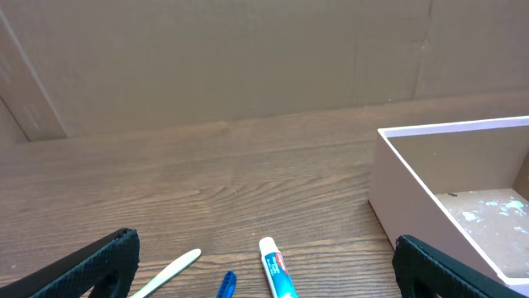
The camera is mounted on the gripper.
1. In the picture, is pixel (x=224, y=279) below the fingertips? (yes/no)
Yes.
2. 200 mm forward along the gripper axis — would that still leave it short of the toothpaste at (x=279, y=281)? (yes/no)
No.
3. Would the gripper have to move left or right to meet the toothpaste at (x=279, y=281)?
Right.
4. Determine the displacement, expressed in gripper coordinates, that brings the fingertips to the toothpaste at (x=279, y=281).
14 mm to the right; 138 mm down; 92 mm forward.
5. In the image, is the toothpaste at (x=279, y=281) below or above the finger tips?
Below.
